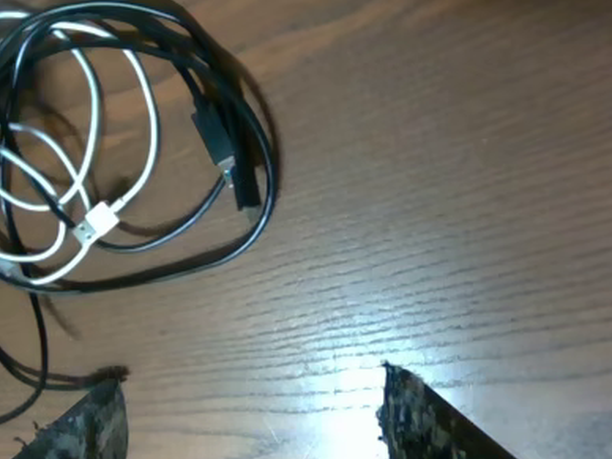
Distance between point (237, 10) and point (101, 330) please
Use inches. Leave out the unit.
7.7
What is the depth value of point (229, 426), in inches? Leave out the unit.
11.2
Can you tell me which is farther away, point (434, 358) or point (101, 330)?
point (101, 330)
Now determine: point (126, 242) or point (428, 81), which is farther from the camera?
point (126, 242)
